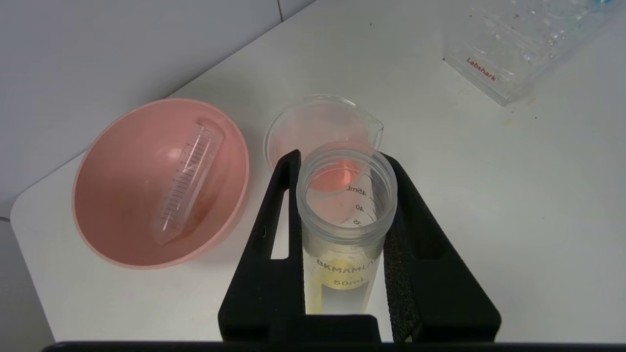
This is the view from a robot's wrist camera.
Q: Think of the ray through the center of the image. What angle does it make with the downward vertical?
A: ~21°
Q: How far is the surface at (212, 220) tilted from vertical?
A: ~62°
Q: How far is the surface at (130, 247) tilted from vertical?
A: ~16°
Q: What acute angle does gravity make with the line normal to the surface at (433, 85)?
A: ~0°
